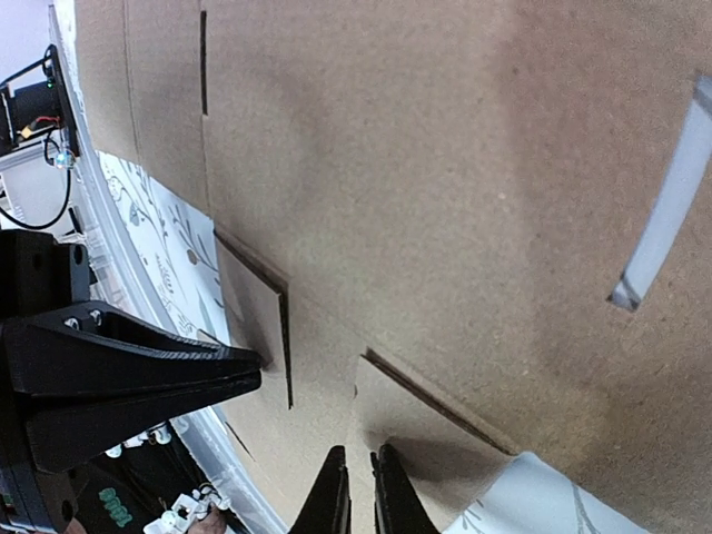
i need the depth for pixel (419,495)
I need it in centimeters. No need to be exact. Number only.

9

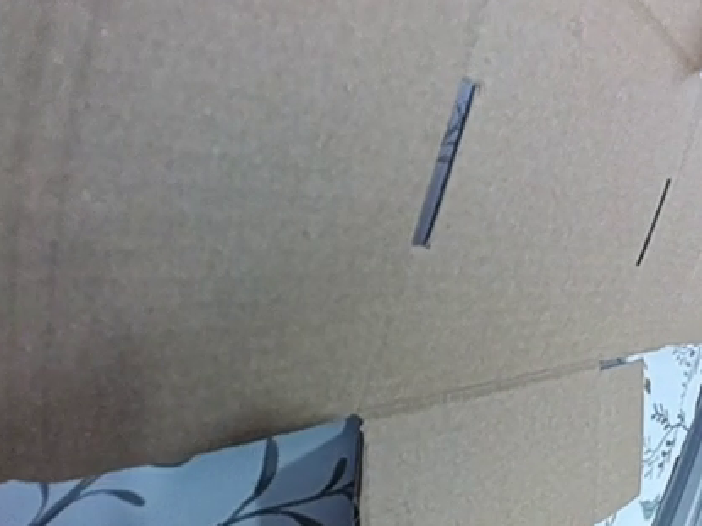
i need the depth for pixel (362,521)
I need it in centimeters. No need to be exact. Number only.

11

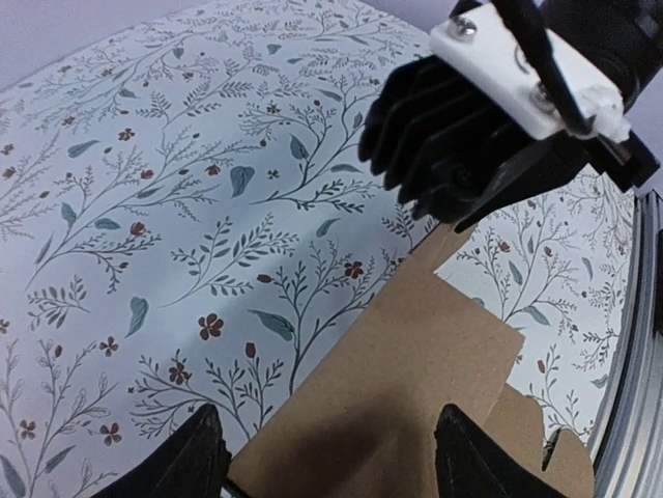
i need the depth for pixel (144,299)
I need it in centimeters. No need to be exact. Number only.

21

